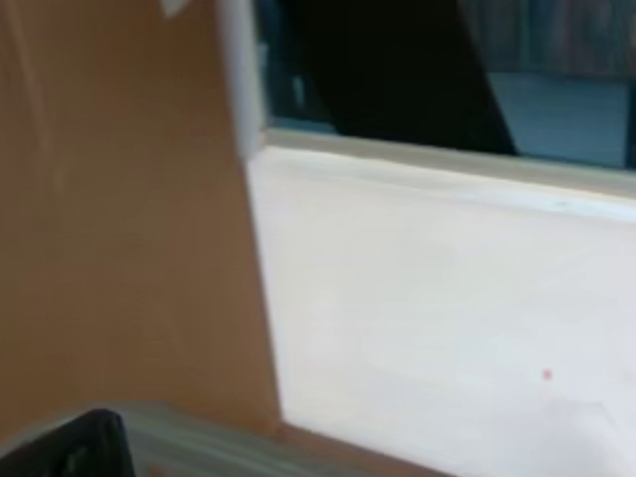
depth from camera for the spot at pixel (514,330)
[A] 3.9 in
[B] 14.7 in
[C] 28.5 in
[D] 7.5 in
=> [C]
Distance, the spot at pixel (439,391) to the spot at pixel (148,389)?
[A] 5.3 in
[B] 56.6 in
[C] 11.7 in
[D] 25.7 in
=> [C]
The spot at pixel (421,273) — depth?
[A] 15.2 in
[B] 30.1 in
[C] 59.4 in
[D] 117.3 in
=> [B]
